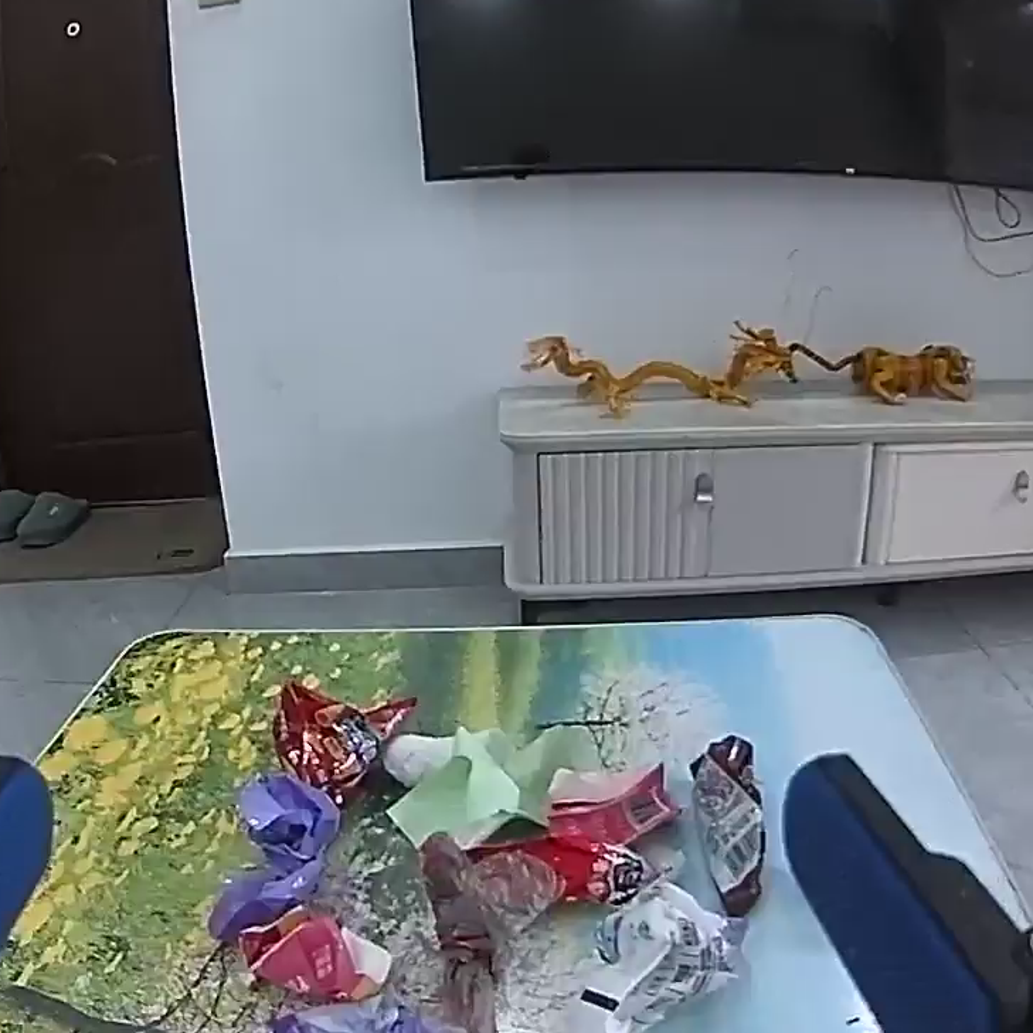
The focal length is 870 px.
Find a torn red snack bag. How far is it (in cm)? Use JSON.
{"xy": [333, 743], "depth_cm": 47.8}
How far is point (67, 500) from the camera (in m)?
2.262
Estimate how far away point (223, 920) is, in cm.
37.0
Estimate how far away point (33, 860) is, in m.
0.095
